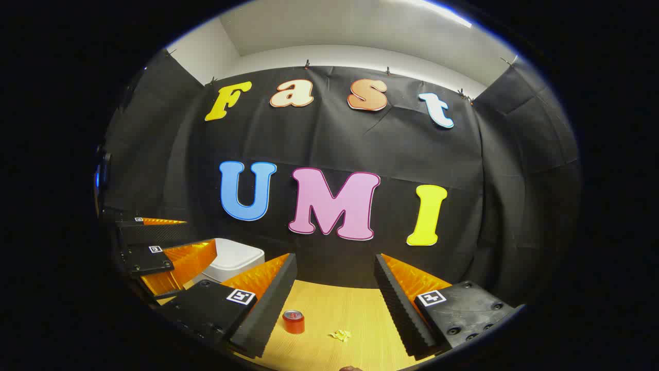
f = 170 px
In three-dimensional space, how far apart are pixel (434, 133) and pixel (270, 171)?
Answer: About 0.792 m.
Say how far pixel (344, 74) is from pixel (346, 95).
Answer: I get 0.199 m.
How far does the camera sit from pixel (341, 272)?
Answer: 0.649 m from the camera.
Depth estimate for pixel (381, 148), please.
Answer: Somewhere near 0.643 m.
